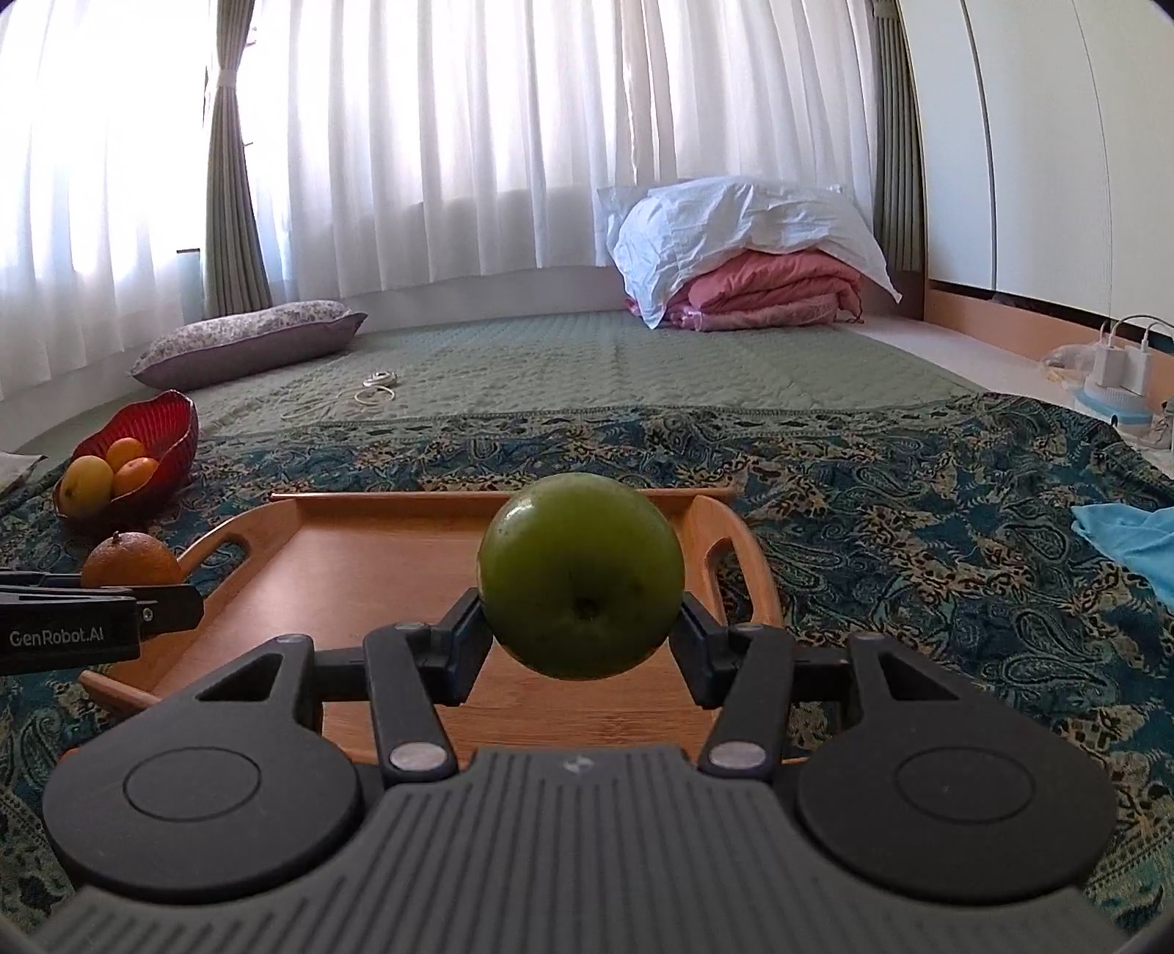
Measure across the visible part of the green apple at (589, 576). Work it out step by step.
Actual size ~ 4.5 cm
Endpoints: (478, 576), (684, 576)
Size in the image = 684 - 478 = 206 px
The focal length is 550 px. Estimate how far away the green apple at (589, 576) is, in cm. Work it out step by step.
Distance = focal length * actual size / size in the image = 550 * 4.5 / 206 = 12.0 cm
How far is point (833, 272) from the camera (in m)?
1.239
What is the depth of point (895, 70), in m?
1.193
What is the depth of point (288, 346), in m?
1.278
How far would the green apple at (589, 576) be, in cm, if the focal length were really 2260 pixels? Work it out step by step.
Distance = focal length * actual size / size in the image = 2260 * 4.5 / 206 = 49.4 cm
